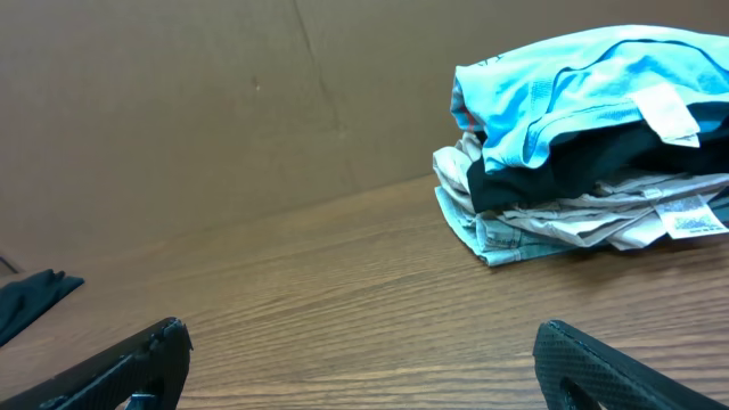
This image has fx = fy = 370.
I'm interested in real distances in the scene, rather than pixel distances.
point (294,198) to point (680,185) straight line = 53.2 centimeters.
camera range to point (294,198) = 66.9 centimeters.
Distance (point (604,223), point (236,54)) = 51.2 centimeters.
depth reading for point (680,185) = 29.7 centimeters.
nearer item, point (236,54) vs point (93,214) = Point (236,54).
